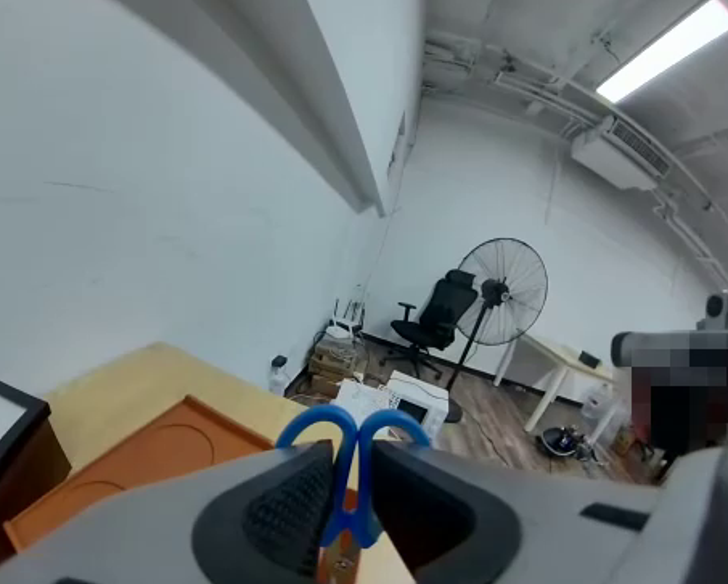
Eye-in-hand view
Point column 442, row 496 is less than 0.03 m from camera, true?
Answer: no
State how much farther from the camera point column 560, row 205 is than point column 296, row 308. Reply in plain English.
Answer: Roughly 1.31 m.
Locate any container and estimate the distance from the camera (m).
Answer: column 142, row 465, 0.14 m
